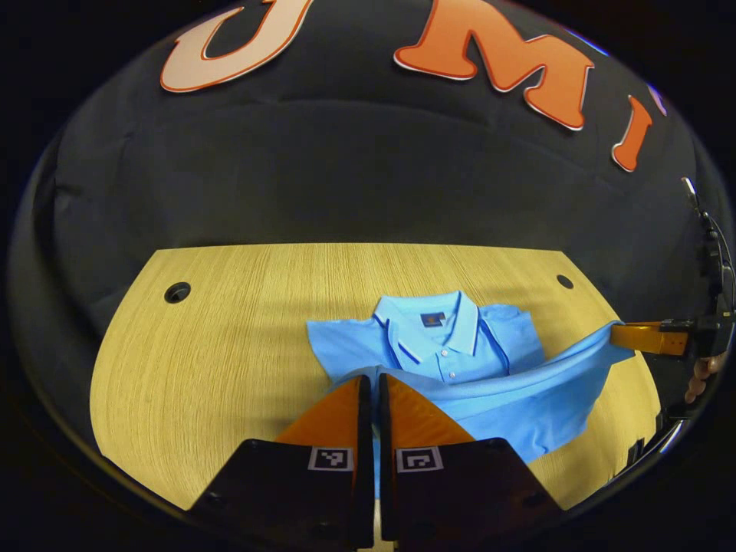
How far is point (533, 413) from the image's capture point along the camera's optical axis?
0.697ft

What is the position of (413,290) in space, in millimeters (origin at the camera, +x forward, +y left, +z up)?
(420, -79, -29)

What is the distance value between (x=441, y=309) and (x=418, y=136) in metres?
0.319

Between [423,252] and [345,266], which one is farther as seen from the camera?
[423,252]

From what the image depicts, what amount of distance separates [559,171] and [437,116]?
0.935 feet

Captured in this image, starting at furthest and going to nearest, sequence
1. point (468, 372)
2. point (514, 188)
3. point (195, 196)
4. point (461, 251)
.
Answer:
point (461, 251)
point (514, 188)
point (195, 196)
point (468, 372)

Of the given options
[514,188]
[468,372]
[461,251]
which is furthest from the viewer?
[461,251]

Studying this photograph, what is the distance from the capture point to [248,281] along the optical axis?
40.1 centimetres

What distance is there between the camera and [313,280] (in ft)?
1.377

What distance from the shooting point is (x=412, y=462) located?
0.056 metres

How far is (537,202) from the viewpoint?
16.40 inches

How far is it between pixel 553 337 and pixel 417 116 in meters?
0.486

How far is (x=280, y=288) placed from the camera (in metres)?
0.396

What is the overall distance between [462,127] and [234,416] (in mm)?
560

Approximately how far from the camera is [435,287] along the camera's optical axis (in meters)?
0.431

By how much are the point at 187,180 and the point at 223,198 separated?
0.090m

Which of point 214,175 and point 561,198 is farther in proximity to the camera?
point 561,198

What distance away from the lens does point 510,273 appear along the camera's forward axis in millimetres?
480

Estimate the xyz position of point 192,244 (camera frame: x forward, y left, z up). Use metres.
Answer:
(0.441, 0.392, 0.080)

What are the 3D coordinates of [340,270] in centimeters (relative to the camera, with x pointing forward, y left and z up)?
(44.7, 5.1, 1.2)

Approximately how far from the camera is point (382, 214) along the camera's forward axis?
17.50 inches

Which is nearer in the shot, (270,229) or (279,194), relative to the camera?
(279,194)

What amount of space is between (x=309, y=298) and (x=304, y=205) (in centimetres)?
18.7
